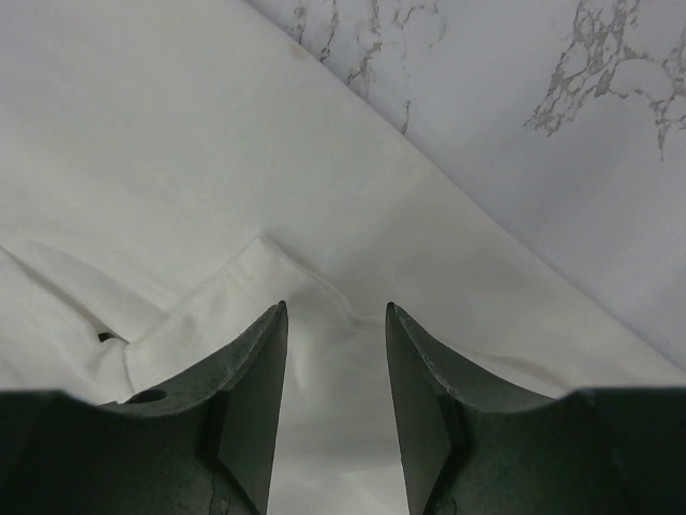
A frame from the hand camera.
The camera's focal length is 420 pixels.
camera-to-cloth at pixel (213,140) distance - 15.5 cm
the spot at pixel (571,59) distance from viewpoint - 15.1 cm
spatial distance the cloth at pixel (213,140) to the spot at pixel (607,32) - 14.8 cm
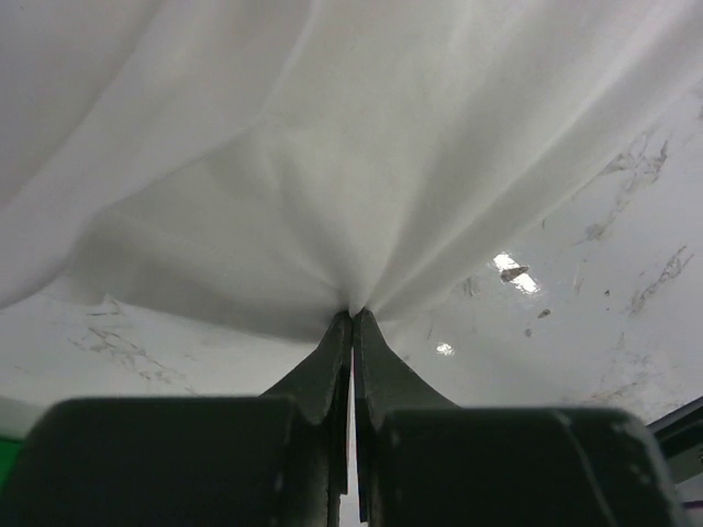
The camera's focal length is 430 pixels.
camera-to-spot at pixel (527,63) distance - 10.6 cm
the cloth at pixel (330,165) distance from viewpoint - 11.4 cm
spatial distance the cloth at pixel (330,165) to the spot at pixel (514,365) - 13.8 cm
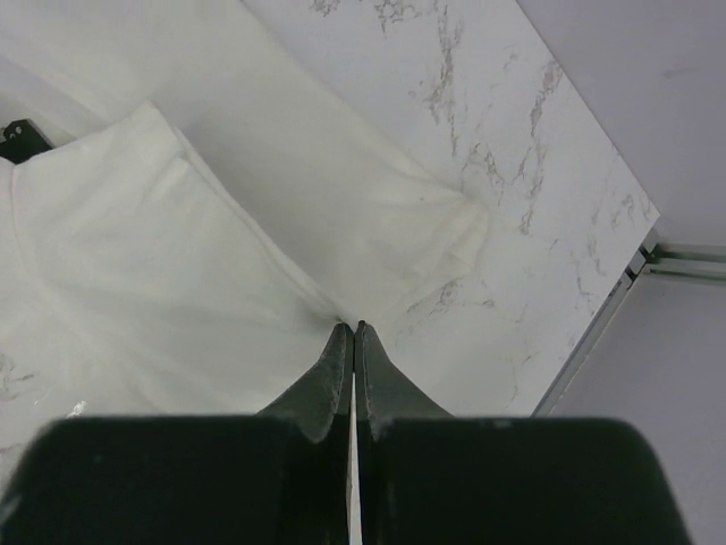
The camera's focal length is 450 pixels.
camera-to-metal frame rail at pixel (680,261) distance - 46.4 cm
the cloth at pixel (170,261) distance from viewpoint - 24.7 cm
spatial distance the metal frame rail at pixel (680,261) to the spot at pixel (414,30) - 36.9 cm
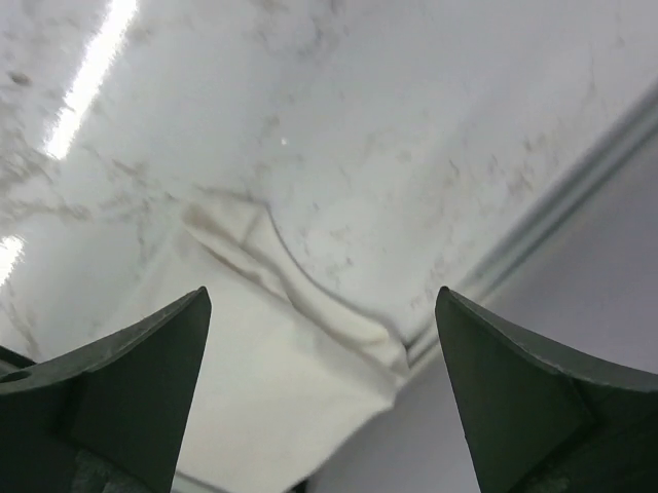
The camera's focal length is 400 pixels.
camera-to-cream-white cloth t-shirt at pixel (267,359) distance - 36.8 cm
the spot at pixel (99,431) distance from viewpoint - 7.9 cm
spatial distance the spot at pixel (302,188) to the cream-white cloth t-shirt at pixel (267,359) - 16.4 cm
